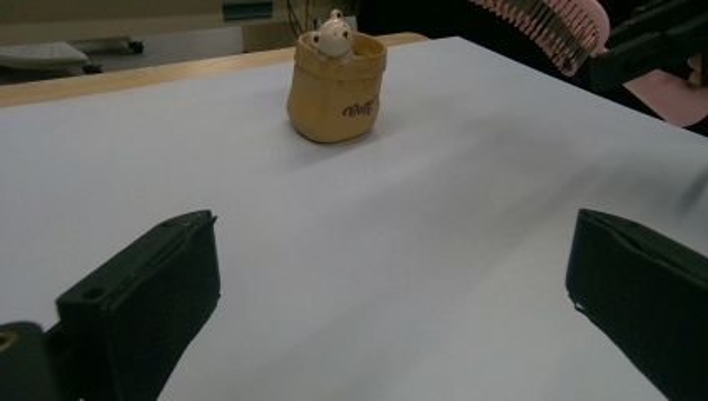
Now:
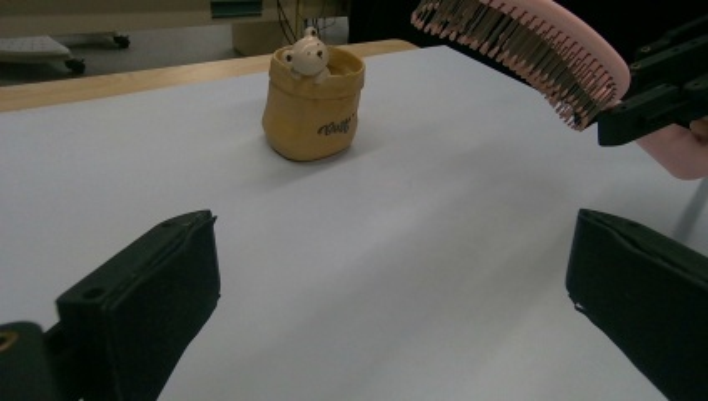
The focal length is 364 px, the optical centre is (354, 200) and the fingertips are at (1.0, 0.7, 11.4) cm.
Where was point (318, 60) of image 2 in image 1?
[344, 41]
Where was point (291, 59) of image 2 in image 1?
[318, 40]
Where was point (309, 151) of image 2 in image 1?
[334, 132]
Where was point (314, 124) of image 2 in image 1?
[339, 105]
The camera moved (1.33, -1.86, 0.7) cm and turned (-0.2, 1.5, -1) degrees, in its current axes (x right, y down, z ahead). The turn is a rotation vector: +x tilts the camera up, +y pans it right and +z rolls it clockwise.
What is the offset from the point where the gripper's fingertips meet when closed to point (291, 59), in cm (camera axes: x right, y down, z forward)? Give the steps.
Same point in image 1: (318, 40)
Lens distortion: small
Corrected for the turn = (318, 40) rotated by (0.2, -1.5, 1) degrees = (311, 37)
Disparity in y = 37 - 59 = -22 px
Pixels from centre = 37 - 200 = -163 px
Depth = (focal length * move down - pixels from centre * move ahead) / disparity = (364 * (-1.86) - (-163) * 0.7) / (-22) = (-677.04 - (-114.1)) / (-22) = -562.94 / (-22) = 25.6 cm
Right of the camera = (x - centre x) * depth / focal length = (291 - 354) * 25.6 / 364 = -4.4 cm
Down from the camera = (y - centre y) * depth / focal length = (59 - 200) * 25.6 / 364 = -9.9 cm
Offset = (right, down, depth) - fingertips = (-4.4, -9.9, 25.6) - (1.0, 0.7, 11.4) = (-5.4, -10.6, 14.2) cm
If I closed now, would that point be between the fingertips? no
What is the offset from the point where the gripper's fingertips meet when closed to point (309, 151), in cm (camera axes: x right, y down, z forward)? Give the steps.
Same point in image 1: (334, 132)
Lens distortion: small
Corrected for the turn = (334, 132) rotated by (0.2, -1.5, 1) degrees = (326, 130)
Disparity in y = 130 - 151 = -21 px
Pixels from centre = 130 - 200 = -70 px
Depth = (focal length * move down - pixels from centre * move ahead) / disparity = (364 * (-1.86) - (-70) * 0.7) / (-21) = (-677.04 - (-49)) / (-21) = -628.04 / (-21) = 29.9 cm
Right of the camera = (x - centre x) * depth / focal length = (309 - 354) * 29.9 / 364 = -3.7 cm
Down from the camera = (y - centre y) * depth / focal length = (151 - 200) * 29.9 / 364 = -4.0 cm
Offset = (right, down, depth) - fingertips = (-3.7, -4.0, 29.9) - (1.0, 0.7, 11.4) = (-4.7, -4.7, 18.5) cm
If I closed now, would that point be between the fingertips? no
